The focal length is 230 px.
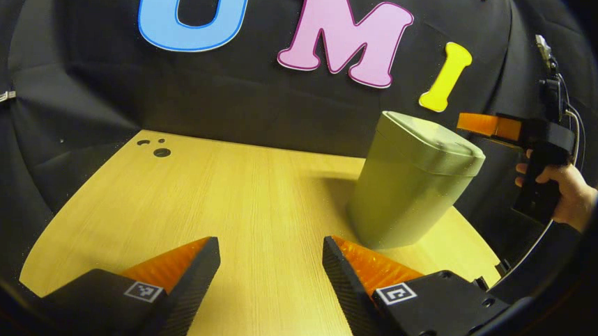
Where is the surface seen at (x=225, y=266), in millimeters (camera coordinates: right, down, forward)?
(-119, 200, 339)

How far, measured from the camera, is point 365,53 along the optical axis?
515mm

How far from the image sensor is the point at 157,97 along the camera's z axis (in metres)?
0.517

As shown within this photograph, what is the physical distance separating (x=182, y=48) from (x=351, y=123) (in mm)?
548

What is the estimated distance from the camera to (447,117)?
2.310 feet

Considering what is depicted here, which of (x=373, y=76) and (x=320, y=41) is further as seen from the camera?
(x=373, y=76)

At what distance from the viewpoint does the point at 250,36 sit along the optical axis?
44.2 centimetres

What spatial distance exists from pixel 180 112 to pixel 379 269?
669 millimetres

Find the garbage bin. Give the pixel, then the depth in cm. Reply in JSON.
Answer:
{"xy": [410, 184], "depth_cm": 34.9}

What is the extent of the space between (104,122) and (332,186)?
2.505 feet

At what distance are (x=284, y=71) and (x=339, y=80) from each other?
0.522ft

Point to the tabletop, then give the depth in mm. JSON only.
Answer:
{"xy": [253, 211], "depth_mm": 484}

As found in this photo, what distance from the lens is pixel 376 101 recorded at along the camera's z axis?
62.9cm

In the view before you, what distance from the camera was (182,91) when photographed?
524mm

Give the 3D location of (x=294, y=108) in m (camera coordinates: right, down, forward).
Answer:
(-0.011, -0.192, 0.620)

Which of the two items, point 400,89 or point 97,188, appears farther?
point 400,89

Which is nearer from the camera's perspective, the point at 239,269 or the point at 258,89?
the point at 239,269

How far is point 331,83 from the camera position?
572mm

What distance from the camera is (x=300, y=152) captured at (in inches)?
31.37

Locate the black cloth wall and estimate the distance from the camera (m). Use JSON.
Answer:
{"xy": [240, 93], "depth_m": 0.560}
